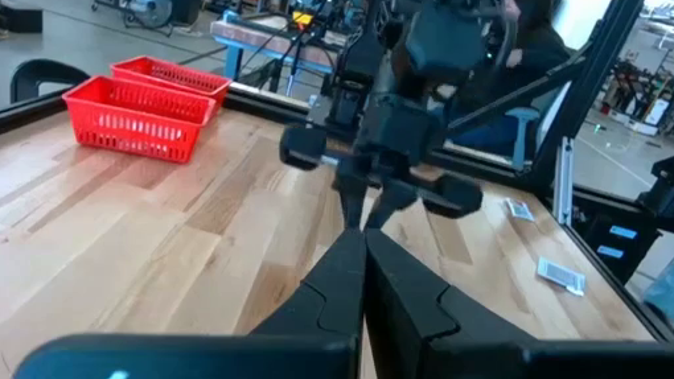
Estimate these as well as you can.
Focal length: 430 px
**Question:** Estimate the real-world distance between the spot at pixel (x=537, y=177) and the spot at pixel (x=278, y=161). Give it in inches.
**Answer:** About 18.8 inches.

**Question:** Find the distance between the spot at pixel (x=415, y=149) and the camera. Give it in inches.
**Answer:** The camera is 13.6 inches from the spot at pixel (x=415, y=149).

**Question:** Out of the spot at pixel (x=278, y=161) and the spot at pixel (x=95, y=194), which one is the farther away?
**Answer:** The spot at pixel (x=278, y=161) is further.

